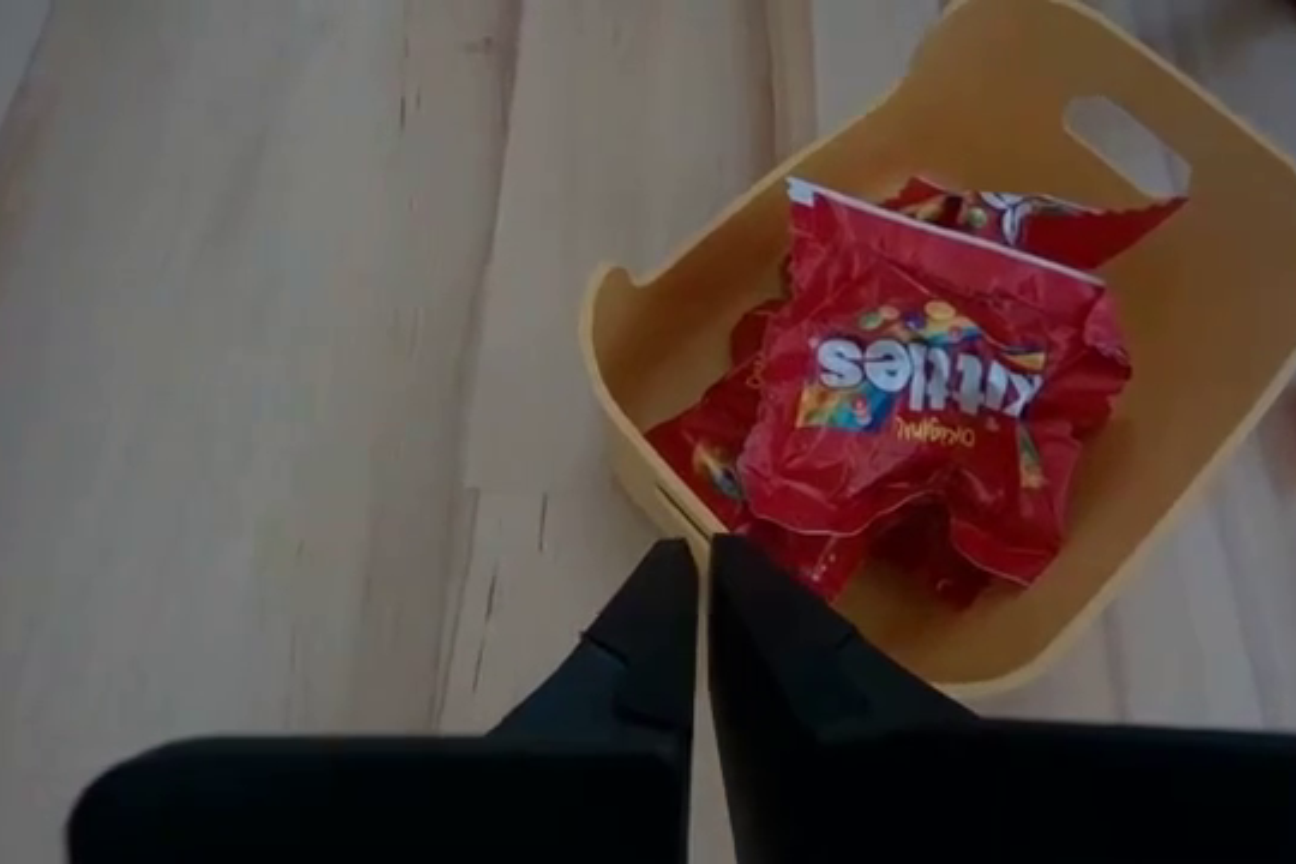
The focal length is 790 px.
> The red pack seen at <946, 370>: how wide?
It measures about 6.6 centimetres.
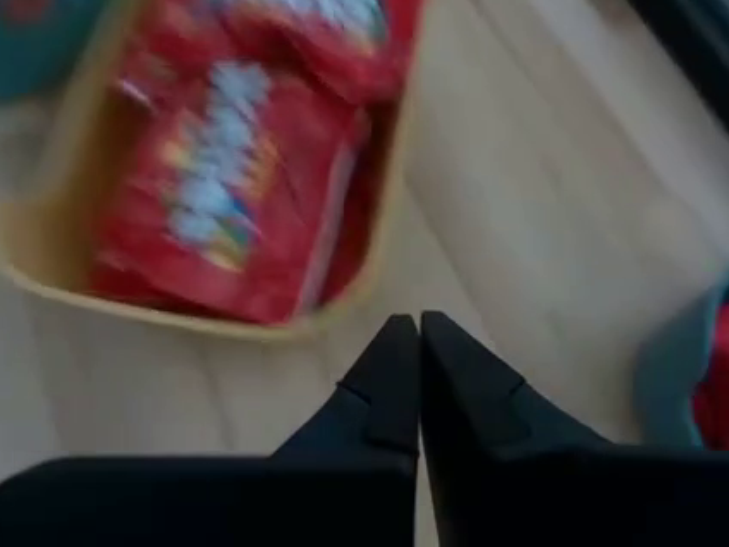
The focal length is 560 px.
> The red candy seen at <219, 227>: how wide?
It measures about 5.8 centimetres.
